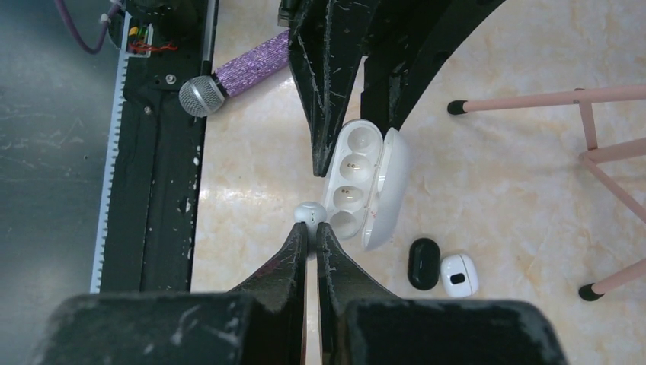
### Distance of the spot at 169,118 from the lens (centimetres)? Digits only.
45.7

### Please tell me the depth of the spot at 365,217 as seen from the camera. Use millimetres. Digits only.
174

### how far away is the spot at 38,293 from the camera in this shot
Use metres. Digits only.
0.433

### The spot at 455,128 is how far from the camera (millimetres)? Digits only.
458

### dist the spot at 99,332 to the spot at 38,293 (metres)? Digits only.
0.553

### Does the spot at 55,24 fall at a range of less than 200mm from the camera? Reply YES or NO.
NO

